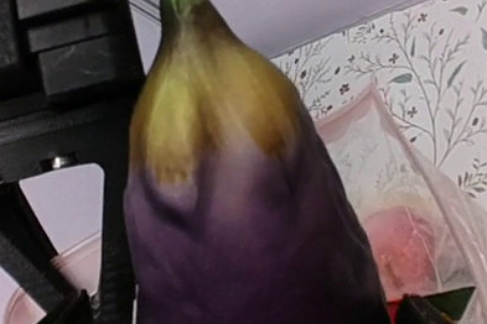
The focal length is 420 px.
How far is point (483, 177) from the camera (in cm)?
32.0
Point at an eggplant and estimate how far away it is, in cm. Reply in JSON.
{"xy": [245, 223], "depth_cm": 7.1}
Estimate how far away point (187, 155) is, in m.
0.07
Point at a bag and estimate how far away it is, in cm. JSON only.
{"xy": [431, 223], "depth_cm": 34.0}
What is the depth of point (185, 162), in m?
0.07
